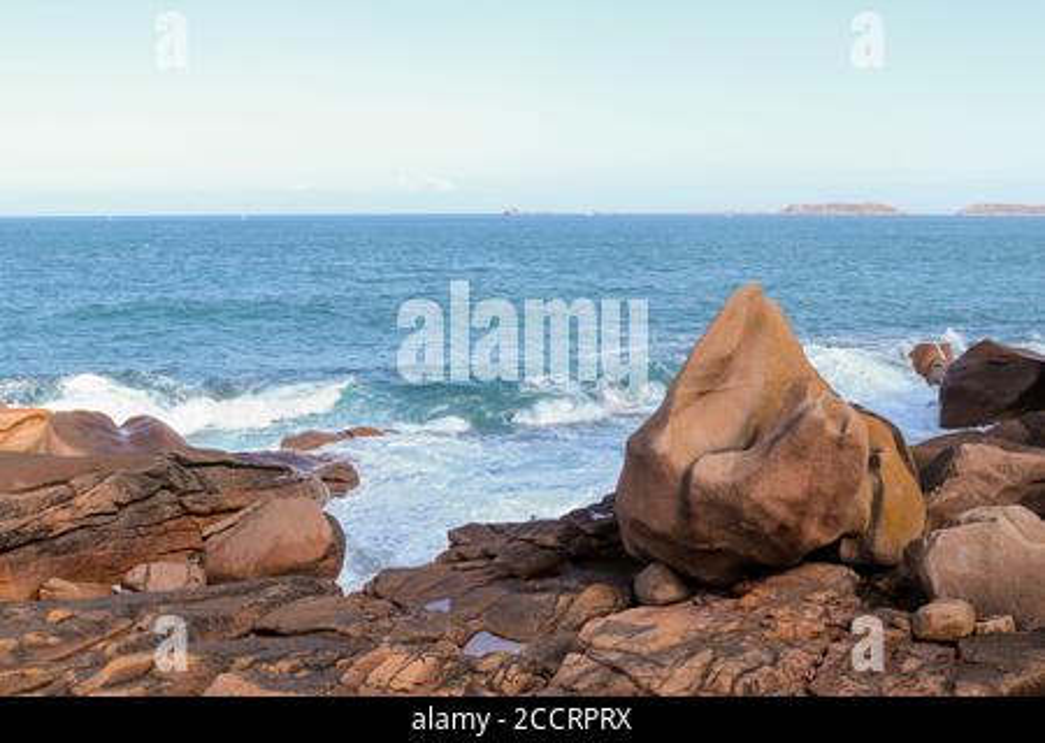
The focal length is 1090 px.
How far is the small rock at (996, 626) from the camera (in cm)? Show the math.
Endpoints: (975, 626), (1015, 623)
Physical size ≈ 31.9 cm
Size in the image = √((1015 − 975)² + (626 − 623)²) = 40 px
Depth = focal length × physical size / size in the image = 1090 × 31.9 / 40 = 869.3 cm
